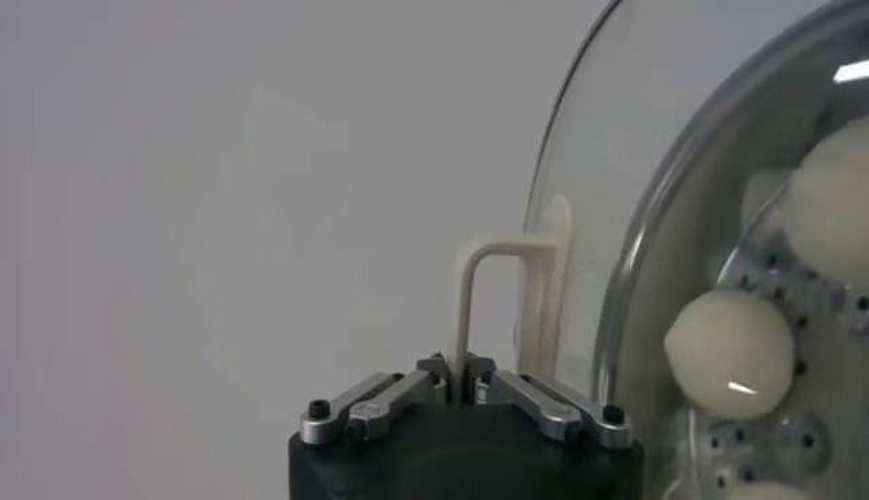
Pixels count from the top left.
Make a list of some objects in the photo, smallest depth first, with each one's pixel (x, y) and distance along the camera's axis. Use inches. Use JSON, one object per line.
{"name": "white steamed bun", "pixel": [826, 203], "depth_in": 7.7}
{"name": "white steamed bun", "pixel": [731, 352], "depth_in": 9.5}

